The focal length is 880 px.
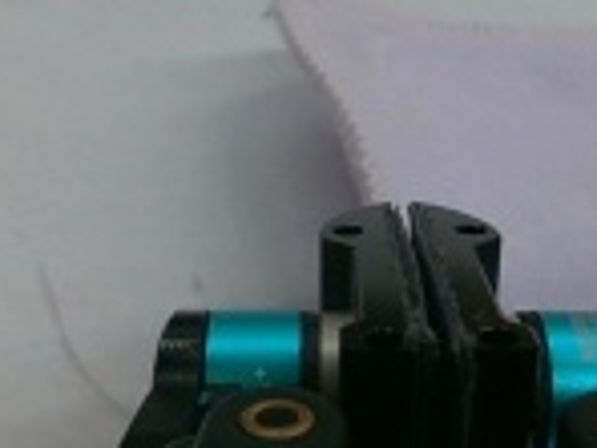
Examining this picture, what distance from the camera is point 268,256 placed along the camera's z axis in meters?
0.147

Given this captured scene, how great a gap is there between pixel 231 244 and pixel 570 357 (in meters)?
0.076

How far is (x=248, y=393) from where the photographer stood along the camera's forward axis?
0.245 ft

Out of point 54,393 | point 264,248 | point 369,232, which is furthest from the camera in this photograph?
point 264,248

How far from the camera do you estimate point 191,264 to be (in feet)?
0.470

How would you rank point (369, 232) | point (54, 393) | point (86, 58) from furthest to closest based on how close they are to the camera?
point (86, 58)
point (54, 393)
point (369, 232)

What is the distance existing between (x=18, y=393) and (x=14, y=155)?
0.045 meters

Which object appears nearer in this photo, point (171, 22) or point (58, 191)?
point (58, 191)

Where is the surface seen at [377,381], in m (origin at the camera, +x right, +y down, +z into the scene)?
(0.007, 0.014, 0.080)

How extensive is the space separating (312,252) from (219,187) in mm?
20

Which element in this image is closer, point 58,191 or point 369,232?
point 369,232

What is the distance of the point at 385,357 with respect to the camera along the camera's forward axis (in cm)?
7.9

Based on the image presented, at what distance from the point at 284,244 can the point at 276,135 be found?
2.5cm

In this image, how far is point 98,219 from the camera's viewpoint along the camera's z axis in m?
0.146

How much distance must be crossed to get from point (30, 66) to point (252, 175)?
0.154 feet

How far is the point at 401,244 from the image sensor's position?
0.101 meters

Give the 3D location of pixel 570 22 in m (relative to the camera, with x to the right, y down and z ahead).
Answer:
(0.063, -0.047, 0.203)

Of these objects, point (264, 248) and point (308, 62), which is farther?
point (308, 62)

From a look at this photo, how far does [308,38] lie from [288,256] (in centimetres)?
4.9

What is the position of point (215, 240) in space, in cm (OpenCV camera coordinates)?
(-1.4, 0.3, 14.7)

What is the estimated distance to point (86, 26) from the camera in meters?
0.174

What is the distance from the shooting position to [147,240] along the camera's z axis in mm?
145

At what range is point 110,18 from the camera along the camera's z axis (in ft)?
0.578
